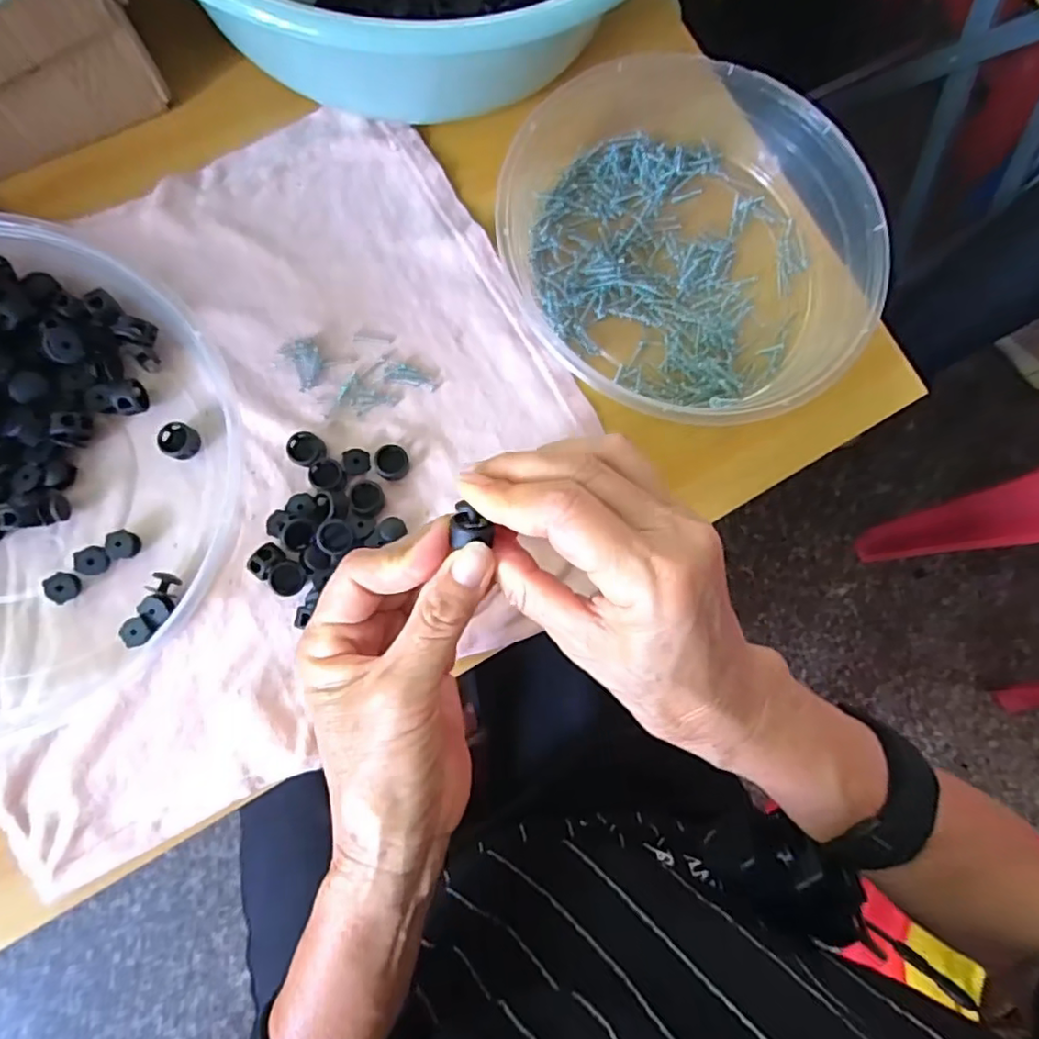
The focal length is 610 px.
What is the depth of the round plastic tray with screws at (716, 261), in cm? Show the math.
Edges: (495, 237), (890, 237)
Physical span ≈ 21.4 cm
Span in the image = 890 - 495 = 395 px
Distance = focal length * physical span / span in the image = 610 * 21.4 / 395 = 33.0 cm
